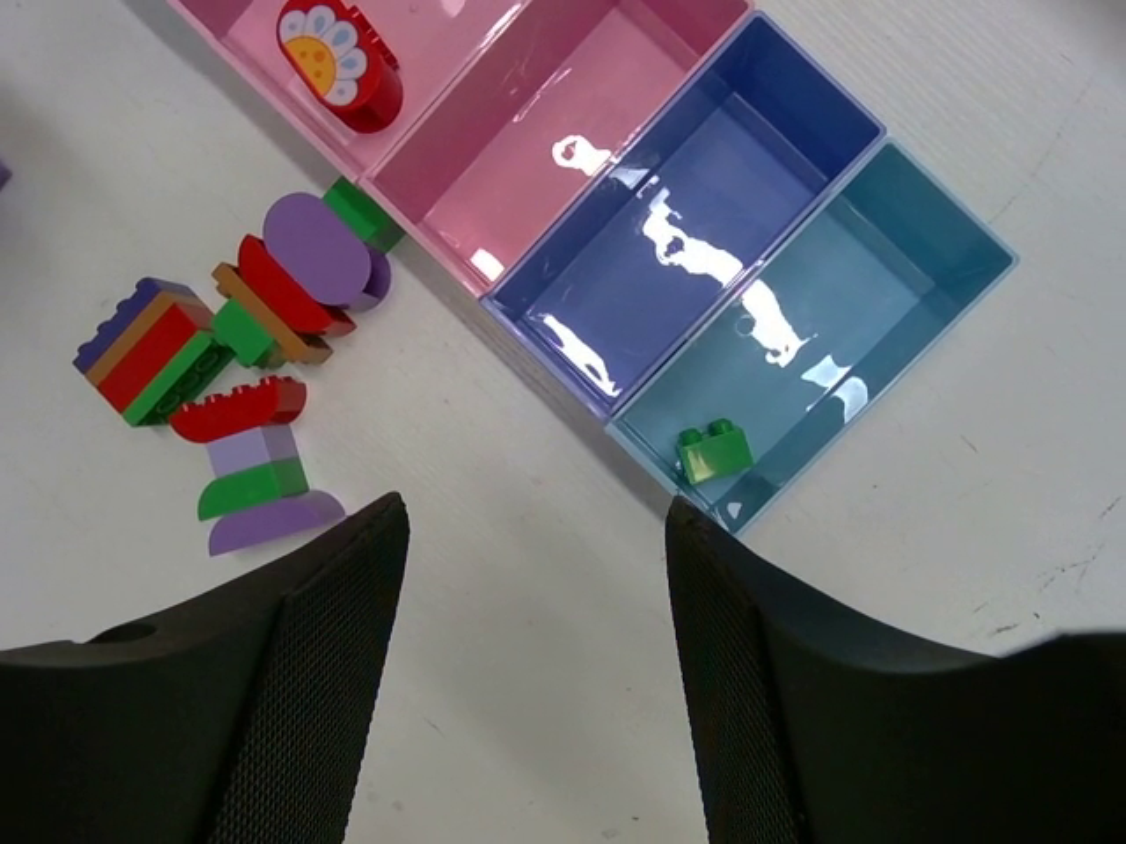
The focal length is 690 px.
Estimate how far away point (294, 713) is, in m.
0.087
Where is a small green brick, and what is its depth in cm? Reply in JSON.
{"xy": [271, 482], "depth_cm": 35.3}
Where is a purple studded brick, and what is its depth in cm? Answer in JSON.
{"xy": [275, 519], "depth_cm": 35.4}
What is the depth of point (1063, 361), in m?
0.344
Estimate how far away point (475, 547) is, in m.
0.377
